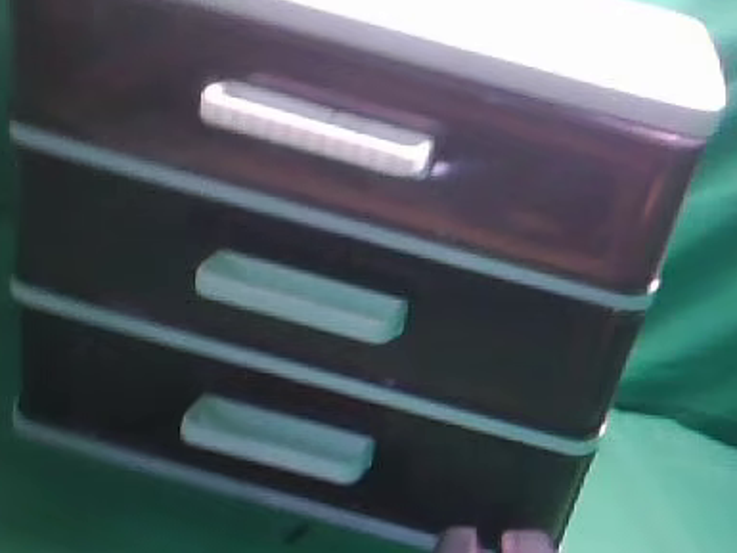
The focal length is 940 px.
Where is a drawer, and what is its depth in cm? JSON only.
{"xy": [154, 402], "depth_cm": 52.6}
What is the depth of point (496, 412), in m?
0.496
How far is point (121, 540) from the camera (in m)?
0.503
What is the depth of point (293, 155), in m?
0.442
